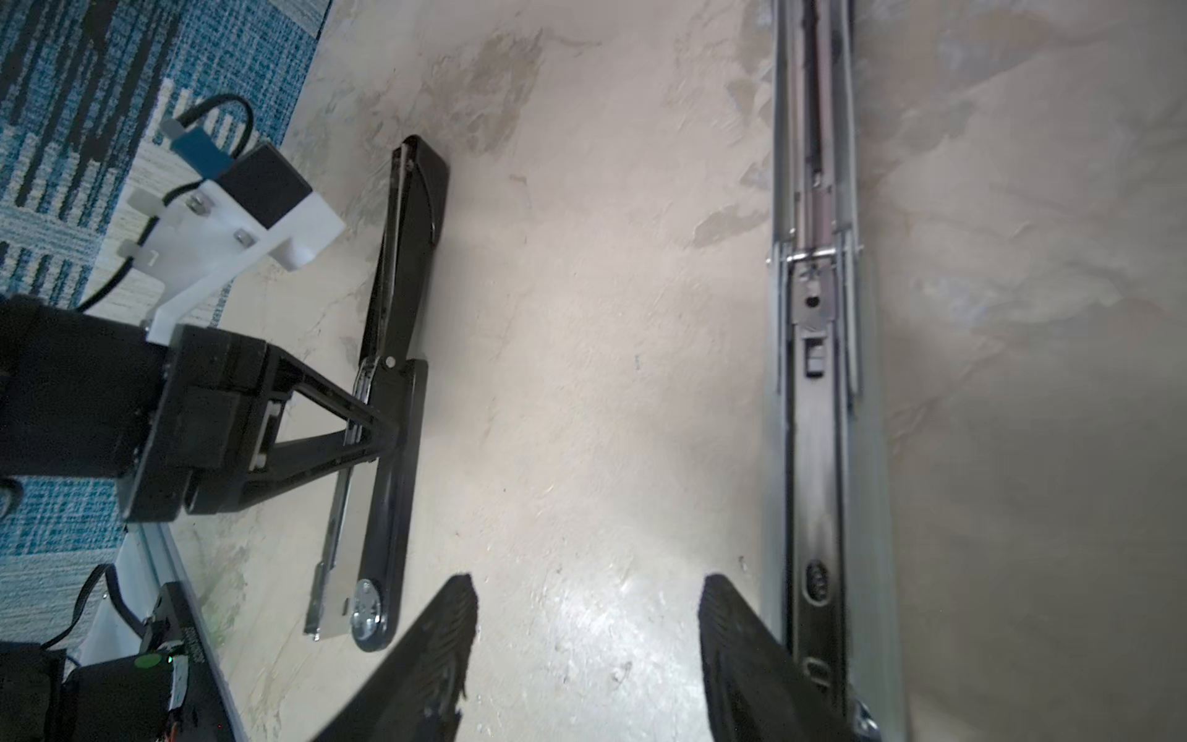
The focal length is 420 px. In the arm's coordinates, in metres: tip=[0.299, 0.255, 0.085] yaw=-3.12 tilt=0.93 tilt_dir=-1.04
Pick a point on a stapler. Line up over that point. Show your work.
Stapler: at (385, 501)
Going straight down, the gripper lands at: (689, 567)
Gap right in the image ≈ -0.175 m
Gap up in the image ≈ 0.023 m
Image right, in the arm's axes = (cos(yaw), sin(yaw)) = (cos(-3.12), sin(-3.12)) = (-1.000, -0.022)
Image up, in the arm's axes = (-sin(yaw), cos(yaw)) = (0.022, -1.000)
Move = gap right × image right + gap up × image up = -0.175 × (-1.000, -0.022) + 0.023 × (0.022, -1.000) = (0.176, -0.019) m
Goal = tip + move = (0.299, 0.255) + (0.176, -0.019) = (0.475, 0.236) m
Distance to move = √(0.176² + (-0.019)²) = 0.177 m
Lined up before moving (within 0.02 m)? 0.177 ≥ 0.02, so no
